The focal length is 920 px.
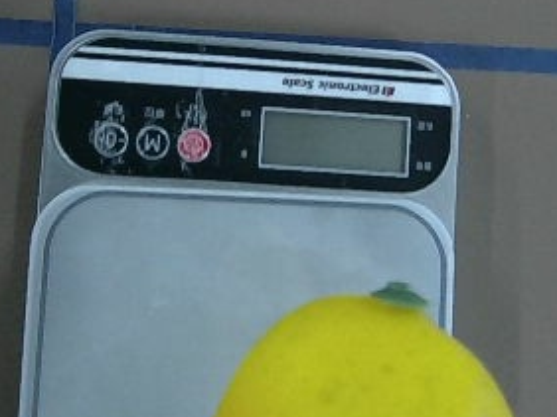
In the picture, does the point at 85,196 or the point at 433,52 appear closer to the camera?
the point at 85,196

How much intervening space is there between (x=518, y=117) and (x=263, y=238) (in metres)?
0.115

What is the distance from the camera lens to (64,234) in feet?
1.004

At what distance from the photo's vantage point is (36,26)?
0.340m

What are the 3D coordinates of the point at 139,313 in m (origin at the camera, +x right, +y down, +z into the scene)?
(-0.046, 0.034, 0.307)

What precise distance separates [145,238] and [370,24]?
11.9 centimetres

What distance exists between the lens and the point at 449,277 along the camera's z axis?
0.312 metres

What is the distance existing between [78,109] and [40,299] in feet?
0.216

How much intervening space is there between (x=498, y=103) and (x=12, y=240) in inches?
7.47

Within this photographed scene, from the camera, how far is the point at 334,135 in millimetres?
324

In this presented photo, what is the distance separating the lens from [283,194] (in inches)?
12.15

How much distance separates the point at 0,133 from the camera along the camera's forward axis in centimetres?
34.0

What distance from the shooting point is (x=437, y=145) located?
327mm

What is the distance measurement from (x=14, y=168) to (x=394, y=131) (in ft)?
0.459

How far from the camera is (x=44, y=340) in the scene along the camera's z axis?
30.6 cm

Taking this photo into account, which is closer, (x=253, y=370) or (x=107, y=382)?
(x=253, y=370)

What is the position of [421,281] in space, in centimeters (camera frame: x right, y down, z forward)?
(4.9, 2.5, 31.3)

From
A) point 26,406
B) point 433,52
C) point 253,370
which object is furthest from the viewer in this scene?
point 433,52

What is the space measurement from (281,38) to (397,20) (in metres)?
0.045

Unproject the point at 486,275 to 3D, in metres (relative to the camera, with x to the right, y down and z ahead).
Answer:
(0.079, 0.025, 0.351)

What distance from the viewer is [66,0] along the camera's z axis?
0.340 m

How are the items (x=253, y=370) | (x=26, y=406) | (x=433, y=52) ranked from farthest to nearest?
(x=433, y=52), (x=26, y=406), (x=253, y=370)

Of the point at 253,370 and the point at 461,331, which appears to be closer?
the point at 253,370
